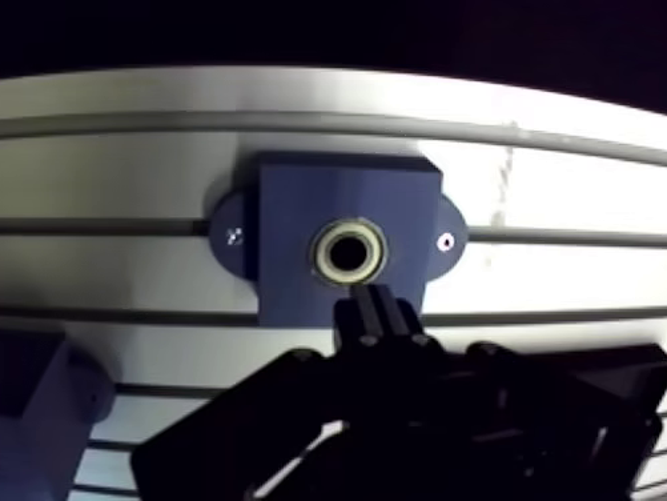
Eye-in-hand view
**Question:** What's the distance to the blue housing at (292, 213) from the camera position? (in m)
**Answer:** around 0.204 metres

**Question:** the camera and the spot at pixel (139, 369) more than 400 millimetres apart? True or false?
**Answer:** false

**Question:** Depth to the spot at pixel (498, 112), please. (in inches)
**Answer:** around 8.7 inches

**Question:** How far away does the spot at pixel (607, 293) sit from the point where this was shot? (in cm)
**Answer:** around 27.3 centimetres

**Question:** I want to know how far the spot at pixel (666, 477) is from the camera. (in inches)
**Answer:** around 15.2 inches

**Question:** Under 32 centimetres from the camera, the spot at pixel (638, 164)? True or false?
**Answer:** true

